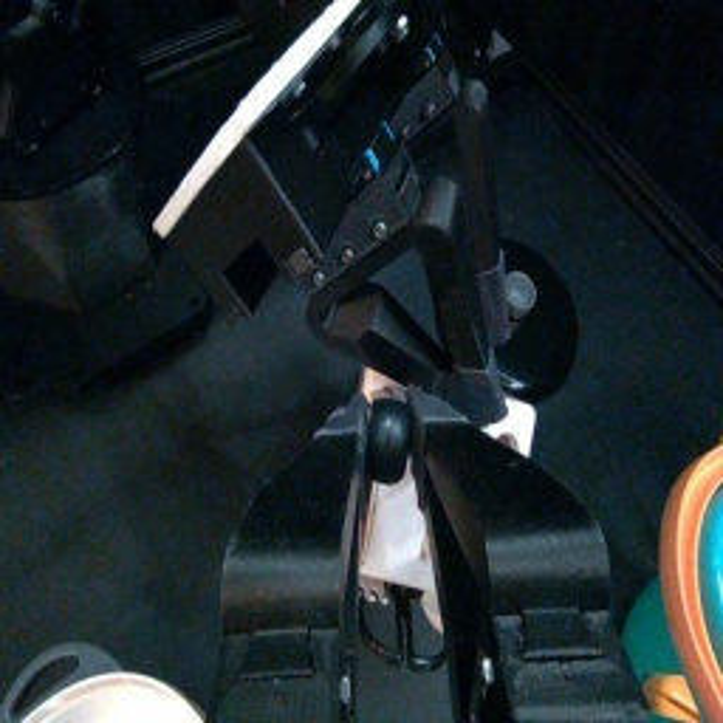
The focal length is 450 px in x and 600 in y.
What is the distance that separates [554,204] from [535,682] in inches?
16.08

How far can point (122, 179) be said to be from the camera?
1.024 ft

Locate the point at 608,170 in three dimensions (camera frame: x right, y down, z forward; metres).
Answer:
(0.237, -0.138, 0.421)

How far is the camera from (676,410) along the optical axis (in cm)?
33.3

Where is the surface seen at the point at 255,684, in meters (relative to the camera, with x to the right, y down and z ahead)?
(-0.017, 0.038, 0.069)

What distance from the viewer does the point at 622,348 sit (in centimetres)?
35.2

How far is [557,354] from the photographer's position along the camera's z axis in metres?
0.33

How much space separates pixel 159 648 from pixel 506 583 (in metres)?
0.25

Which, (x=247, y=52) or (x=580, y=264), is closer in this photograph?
(x=580, y=264)

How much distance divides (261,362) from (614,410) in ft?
0.87

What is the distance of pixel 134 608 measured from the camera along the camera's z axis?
264 mm

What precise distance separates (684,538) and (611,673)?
142mm

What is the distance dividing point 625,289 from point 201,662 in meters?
0.39

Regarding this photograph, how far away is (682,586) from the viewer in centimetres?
16.7

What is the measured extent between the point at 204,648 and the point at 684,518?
0.816ft

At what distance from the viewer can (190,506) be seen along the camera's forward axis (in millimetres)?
290

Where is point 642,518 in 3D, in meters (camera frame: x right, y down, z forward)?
(0.190, 0.079, 0.297)

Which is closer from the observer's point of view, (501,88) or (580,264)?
(580,264)

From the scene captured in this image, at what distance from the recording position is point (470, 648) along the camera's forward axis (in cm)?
10.2

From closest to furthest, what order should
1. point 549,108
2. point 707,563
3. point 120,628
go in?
point 707,563 < point 120,628 < point 549,108

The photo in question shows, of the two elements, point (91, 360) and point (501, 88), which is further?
point (501, 88)

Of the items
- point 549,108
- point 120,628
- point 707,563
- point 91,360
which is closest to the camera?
point 707,563

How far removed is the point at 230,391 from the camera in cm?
32.5
